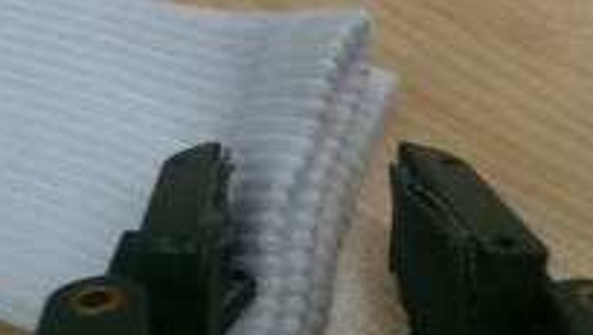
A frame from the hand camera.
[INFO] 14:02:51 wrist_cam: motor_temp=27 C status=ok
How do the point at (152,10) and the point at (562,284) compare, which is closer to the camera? Looks like the point at (562,284).
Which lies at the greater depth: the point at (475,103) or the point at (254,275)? It would be the point at (475,103).
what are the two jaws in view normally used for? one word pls Gripping
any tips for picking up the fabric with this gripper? Close the jaws gently around the folded edge so the layers stay together.
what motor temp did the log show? 27 C
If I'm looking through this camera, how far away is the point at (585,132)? The depth is 13.2 centimetres.
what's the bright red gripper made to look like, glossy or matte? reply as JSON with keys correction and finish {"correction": "the gripper is black, not bright red", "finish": "matte"}
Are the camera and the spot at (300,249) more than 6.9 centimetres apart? yes
